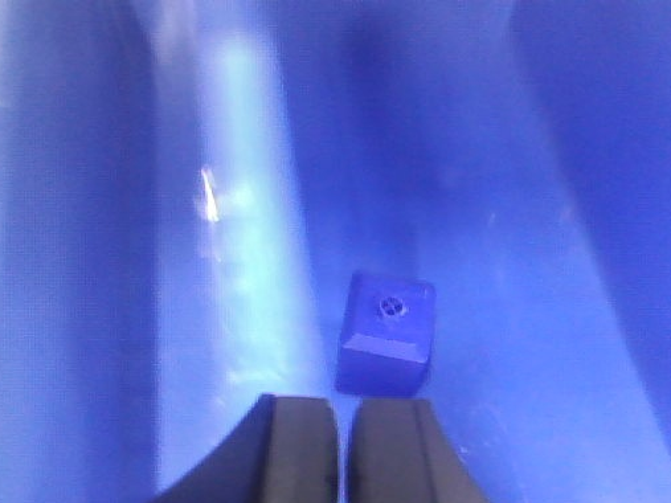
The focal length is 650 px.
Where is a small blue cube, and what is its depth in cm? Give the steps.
Pixel: (389, 314)
Edge pixels: (341, 331), (432, 343)
Span in the image = sqrt((432 - 341)^2 + (343 - 331)^2) = 92 px
True span: about 4.6 cm
Depth = focal length * true span / span in the image = 650 * 4.6 / 92 = 32.5 cm
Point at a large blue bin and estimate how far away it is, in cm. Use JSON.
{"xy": [160, 184], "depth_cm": 46.6}
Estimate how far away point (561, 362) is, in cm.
39.9
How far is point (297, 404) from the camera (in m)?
0.116
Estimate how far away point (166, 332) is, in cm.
40.7
